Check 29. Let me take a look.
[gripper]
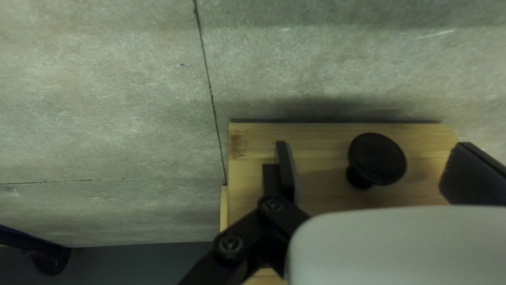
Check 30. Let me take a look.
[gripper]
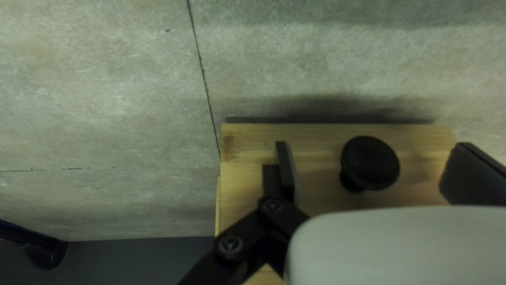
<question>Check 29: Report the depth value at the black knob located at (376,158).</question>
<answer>about 6.1 inches</answer>
